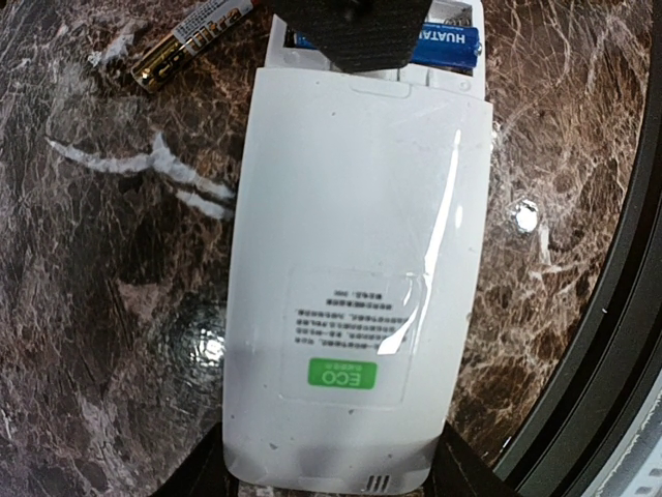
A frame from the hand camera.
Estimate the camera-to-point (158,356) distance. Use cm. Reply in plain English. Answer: Its depth is about 9.4 cm.
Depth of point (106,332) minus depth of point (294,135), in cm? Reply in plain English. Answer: By about 2.4 cm.
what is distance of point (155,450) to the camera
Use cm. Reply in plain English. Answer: The depth is 9.8 cm.
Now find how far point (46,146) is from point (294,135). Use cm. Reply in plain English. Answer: 8.9 cm or so.
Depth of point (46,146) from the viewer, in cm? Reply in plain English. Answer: 9.0 cm, roughly.
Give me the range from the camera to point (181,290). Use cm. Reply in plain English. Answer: 9.2 cm or so.
